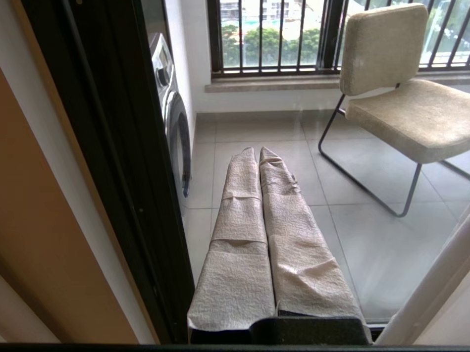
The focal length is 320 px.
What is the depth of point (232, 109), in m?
2.20
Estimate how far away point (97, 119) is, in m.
0.50
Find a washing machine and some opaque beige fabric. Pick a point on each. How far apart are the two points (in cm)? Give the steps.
Washing machine: pixel (173, 107), depth ≈ 110.3 cm
Opaque beige fabric: pixel (435, 121), depth ≈ 148.9 cm
Difference in the image plane ≈ 114.8 cm
Depth difference = 148.9 - 110.3 = 38.6 cm
Straight-line distance = sqrt(difference in the image plane^2 + depth difference^2) = sqrt(114.8^2 + 38.6^2) = 121.1 cm
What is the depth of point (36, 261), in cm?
59.2
